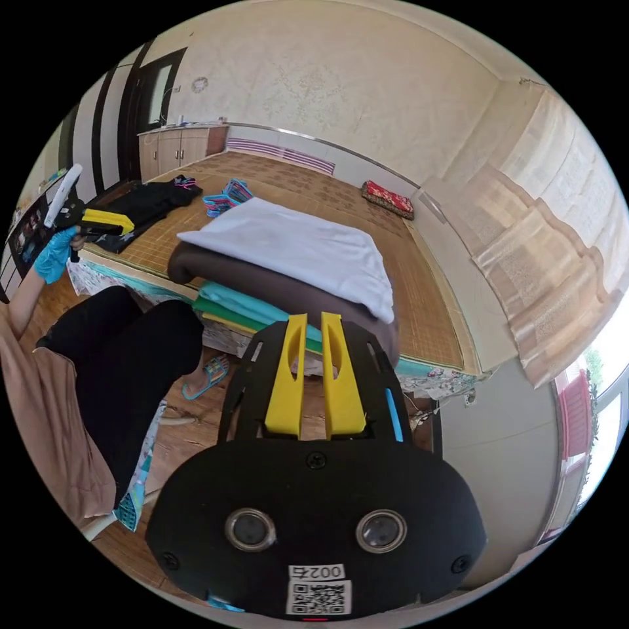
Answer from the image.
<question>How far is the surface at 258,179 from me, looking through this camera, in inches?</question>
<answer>40.9 in.</answer>
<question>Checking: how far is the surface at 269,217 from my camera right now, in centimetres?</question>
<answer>31.6 cm.</answer>
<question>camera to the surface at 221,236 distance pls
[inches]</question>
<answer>9.5 in.</answer>
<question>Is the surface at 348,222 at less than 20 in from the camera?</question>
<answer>No.</answer>
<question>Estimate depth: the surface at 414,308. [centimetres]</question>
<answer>74.0 cm.</answer>
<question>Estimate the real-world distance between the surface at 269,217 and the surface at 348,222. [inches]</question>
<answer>33.8 in.</answer>
